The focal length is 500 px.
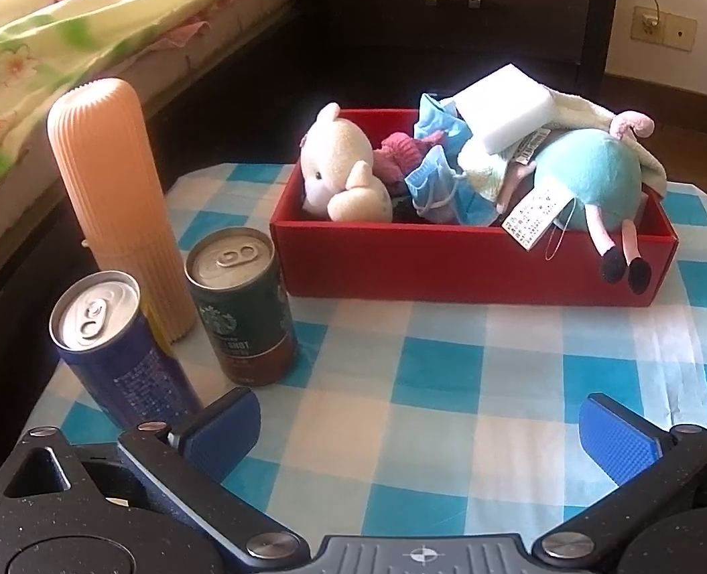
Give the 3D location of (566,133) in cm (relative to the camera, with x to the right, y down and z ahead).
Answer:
(14.1, -10.4, 30.4)

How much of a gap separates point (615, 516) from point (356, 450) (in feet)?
0.768

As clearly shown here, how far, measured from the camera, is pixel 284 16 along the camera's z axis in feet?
2.511

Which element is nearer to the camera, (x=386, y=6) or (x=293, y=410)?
(x=293, y=410)

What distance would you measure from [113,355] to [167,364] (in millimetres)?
38

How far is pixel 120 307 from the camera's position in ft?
0.740

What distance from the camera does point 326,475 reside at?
0.275 metres

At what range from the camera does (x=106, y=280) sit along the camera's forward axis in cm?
24.1

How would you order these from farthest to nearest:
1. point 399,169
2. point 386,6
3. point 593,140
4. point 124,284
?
point 386,6 > point 399,169 > point 593,140 > point 124,284

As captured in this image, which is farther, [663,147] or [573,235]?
[663,147]

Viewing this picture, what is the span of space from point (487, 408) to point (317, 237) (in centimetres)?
15.7

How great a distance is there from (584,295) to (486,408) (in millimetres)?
117

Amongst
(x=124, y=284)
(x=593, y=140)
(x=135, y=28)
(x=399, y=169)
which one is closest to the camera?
(x=124, y=284)

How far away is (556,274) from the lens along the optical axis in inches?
12.82

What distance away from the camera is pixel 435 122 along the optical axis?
37.9cm

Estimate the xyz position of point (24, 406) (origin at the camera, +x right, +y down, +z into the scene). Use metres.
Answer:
(-0.255, 0.090, 0.316)

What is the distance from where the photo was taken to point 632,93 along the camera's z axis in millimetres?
1055

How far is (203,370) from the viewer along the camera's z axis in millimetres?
333

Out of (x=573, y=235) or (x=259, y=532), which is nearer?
(x=259, y=532)

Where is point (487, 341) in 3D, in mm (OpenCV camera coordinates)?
(91, 37, 333)

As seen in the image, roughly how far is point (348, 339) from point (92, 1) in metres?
0.503

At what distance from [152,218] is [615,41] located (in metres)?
1.169

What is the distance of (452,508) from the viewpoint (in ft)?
0.832
